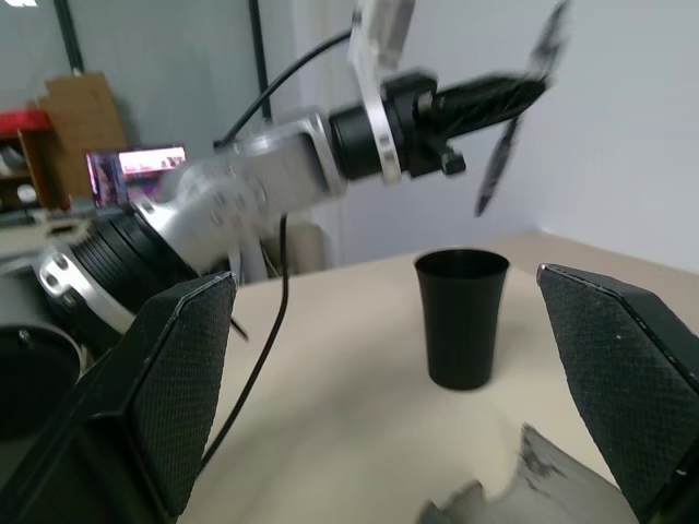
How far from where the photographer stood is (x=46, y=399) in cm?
20.3

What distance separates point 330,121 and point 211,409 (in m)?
0.221

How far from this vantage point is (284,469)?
1.025ft

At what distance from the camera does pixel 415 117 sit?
26.2 cm

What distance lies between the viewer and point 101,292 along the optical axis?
222mm

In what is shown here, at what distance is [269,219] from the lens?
264mm

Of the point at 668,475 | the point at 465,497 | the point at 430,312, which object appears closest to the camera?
the point at 668,475

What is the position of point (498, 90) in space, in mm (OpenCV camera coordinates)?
(95, -105, 263)

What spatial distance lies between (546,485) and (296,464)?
17.0 centimetres

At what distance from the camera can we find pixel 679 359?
0.062 meters

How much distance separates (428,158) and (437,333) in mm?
170

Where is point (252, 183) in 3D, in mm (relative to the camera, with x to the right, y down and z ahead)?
(-54, -45, 253)

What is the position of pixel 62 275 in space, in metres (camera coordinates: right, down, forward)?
(-0.145, 0.008, 0.220)

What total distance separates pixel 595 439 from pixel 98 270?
0.757 ft

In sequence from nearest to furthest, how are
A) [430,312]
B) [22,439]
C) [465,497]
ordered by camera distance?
[22,439]
[465,497]
[430,312]

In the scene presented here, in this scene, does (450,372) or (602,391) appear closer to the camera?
(602,391)

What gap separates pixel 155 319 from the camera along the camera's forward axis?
7.1cm

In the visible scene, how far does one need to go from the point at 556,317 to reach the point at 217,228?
0.650ft

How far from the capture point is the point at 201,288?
85 millimetres

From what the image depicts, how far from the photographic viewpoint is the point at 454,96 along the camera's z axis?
0.262m

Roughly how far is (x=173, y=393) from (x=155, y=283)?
185 mm

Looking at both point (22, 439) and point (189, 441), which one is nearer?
point (189, 441)

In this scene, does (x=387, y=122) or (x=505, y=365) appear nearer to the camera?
(x=387, y=122)
